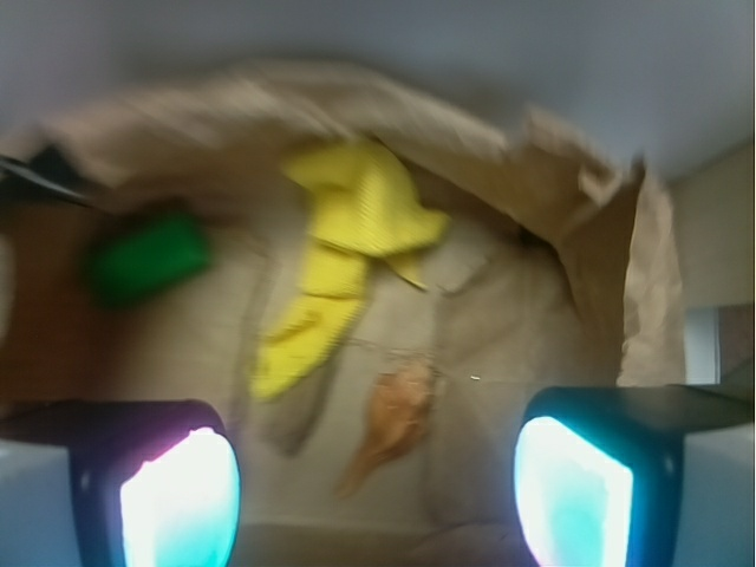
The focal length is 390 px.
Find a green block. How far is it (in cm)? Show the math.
Location: (149, 254)
Endpoints: (92, 287), (204, 231)
Apparent size = sqrt((204 - 92)^2 + (287 - 231)^2) = 125 px
Physical size: about 6.7 cm
Depth = focal length * physical size / apparent size = 390 * 6.7 / 125 = 20.9 cm
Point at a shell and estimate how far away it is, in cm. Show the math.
Location: (395, 412)
Endpoints: (365, 420), (418, 440)
Apparent size = sqrt((418 - 365)^2 + (440 - 420)^2) = 57 px
Physical size: about 2.7 cm
Depth = focal length * physical size / apparent size = 390 * 2.7 / 57 = 18.5 cm
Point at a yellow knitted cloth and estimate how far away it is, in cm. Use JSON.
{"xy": [347, 238], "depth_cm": 18.3}
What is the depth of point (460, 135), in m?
0.137
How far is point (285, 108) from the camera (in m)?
0.136
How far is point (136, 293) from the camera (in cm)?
20.7
